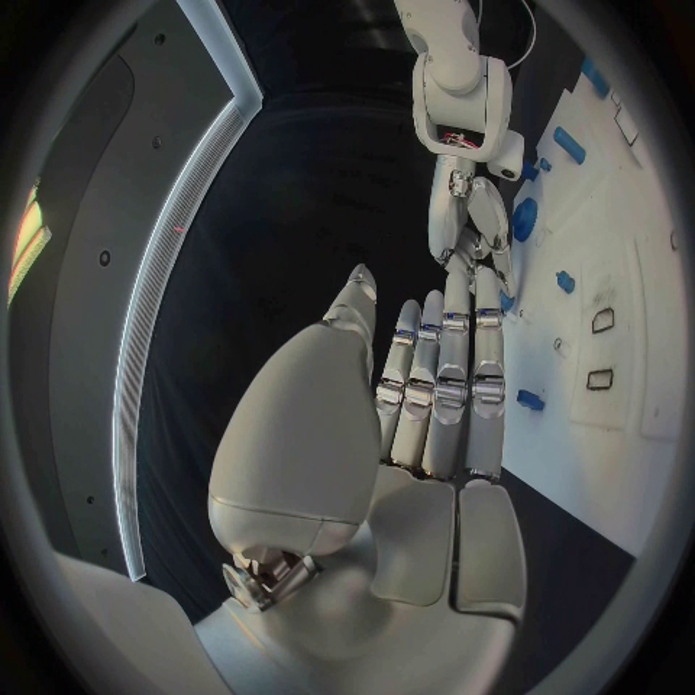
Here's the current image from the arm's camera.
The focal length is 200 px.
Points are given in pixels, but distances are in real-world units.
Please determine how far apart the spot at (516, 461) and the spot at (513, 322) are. 0.157 m
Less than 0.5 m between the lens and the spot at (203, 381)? No
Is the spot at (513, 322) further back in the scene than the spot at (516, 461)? Yes
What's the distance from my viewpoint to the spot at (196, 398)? 0.709 m
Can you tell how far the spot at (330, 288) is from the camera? 0.641 m
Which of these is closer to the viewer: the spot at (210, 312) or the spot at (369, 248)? The spot at (369, 248)
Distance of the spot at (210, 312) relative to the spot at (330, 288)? 0.572 m
